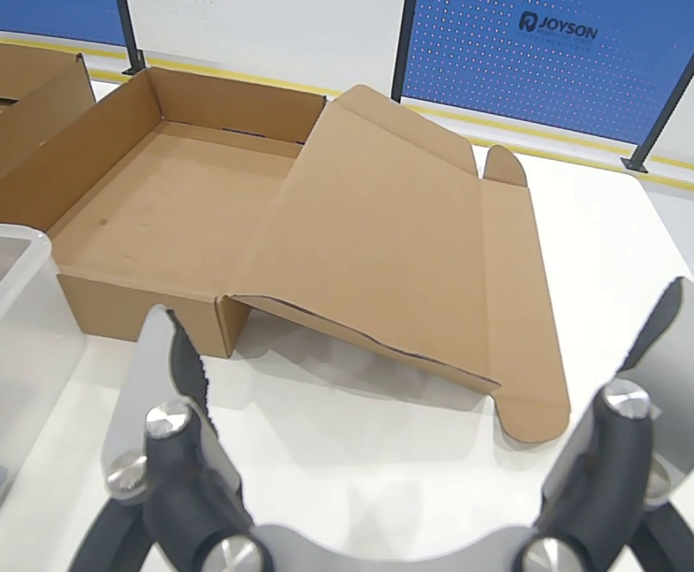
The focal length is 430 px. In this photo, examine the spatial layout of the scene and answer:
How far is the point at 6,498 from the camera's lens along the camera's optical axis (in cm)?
25.5

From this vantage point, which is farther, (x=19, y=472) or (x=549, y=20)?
(x=549, y=20)

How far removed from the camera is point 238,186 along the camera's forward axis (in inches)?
18.34

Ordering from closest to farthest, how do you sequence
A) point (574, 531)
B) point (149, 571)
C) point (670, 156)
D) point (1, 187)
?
1. point (574, 531)
2. point (149, 571)
3. point (1, 187)
4. point (670, 156)

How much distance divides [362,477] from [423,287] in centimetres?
14.7

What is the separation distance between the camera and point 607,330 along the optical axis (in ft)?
1.193

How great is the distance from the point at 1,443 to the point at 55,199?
0.241 meters

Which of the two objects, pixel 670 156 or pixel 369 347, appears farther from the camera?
pixel 670 156

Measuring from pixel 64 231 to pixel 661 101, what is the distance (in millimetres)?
2665

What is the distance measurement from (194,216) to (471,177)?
31.1 cm

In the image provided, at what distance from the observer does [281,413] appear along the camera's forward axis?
299mm

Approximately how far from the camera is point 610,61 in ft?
6.372

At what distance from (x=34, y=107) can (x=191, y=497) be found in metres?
0.529

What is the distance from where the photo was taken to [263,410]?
0.982 ft

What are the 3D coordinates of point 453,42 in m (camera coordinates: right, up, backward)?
(0.536, 1.226, -2.064)

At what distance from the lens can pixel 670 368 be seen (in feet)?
0.249

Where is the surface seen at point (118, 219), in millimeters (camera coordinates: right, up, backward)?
(-214, 62, -421)

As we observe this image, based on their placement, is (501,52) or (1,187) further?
(501,52)

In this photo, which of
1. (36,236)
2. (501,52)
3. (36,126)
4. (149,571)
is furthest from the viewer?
(501,52)

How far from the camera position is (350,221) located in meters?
0.357

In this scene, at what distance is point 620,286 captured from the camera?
0.403 meters

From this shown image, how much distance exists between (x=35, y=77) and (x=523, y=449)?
2.152ft

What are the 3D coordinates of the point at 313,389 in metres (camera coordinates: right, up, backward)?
(-0.024, -0.075, -0.312)
